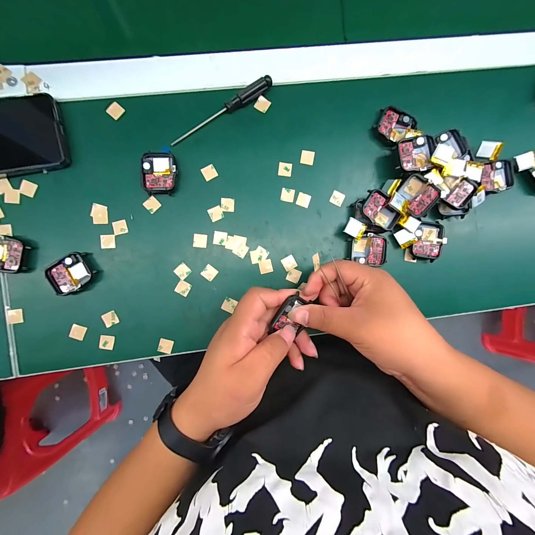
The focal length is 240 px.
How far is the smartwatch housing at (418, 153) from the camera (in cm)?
27.0
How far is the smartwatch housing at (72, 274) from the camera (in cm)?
26.7
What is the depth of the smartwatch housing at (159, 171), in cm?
27.1
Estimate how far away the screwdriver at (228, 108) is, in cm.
27.4
